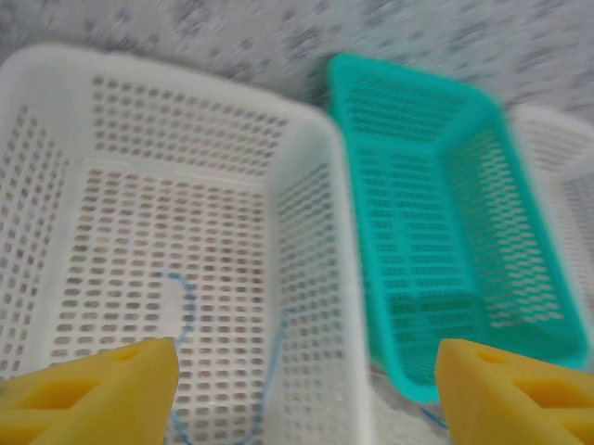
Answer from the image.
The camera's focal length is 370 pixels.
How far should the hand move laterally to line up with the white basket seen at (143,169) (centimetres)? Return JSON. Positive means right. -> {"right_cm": -16.1}
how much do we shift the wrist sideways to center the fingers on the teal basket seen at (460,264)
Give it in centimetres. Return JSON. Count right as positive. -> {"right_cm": 20.8}
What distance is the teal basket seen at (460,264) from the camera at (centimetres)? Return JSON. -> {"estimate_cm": 48.7}
